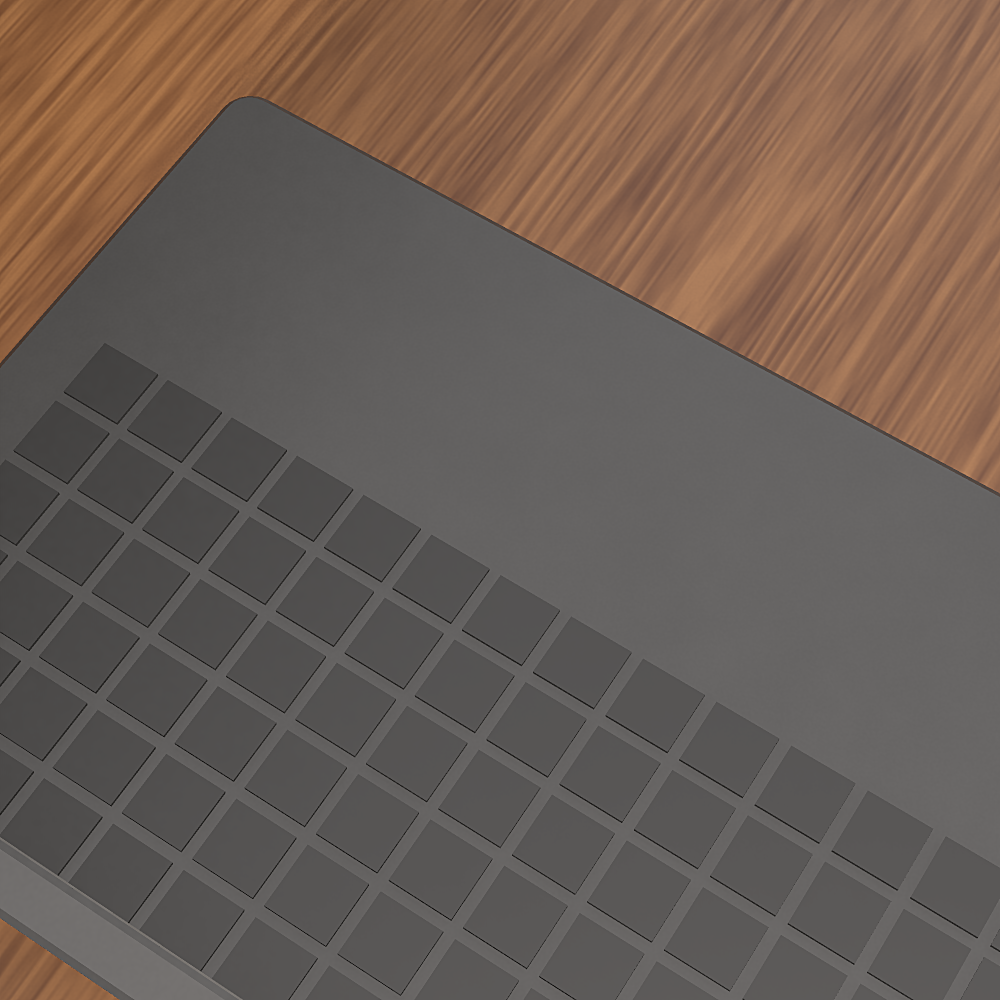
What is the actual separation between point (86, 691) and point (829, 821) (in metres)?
0.166

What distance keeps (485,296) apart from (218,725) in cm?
12.6

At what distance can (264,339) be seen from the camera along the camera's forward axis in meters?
0.523

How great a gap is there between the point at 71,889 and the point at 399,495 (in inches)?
9.33

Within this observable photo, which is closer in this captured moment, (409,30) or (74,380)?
(74,380)

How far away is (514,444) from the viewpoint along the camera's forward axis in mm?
509

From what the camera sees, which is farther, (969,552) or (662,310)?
(662,310)

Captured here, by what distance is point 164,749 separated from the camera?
47.5cm

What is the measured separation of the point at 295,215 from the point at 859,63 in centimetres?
15.7

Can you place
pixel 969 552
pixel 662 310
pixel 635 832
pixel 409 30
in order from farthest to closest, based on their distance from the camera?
pixel 409 30 > pixel 662 310 > pixel 969 552 > pixel 635 832

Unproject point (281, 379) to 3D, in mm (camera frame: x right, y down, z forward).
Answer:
(-52, -29, 518)

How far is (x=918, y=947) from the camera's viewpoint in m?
0.453

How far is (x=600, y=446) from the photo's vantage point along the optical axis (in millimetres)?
509

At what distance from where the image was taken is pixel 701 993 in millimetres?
448

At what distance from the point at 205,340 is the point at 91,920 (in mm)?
268

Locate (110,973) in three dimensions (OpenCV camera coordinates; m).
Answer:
(-0.048, 0.059, 0.268)

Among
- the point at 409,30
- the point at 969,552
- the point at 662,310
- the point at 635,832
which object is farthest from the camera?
the point at 409,30

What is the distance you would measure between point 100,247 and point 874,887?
250mm

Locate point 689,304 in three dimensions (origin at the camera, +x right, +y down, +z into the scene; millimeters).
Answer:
(47, -49, 540)

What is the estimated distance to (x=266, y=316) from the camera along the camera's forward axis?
20.69 inches

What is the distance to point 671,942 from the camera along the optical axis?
0.453 meters

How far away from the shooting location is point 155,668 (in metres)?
0.483

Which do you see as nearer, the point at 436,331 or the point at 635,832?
the point at 635,832
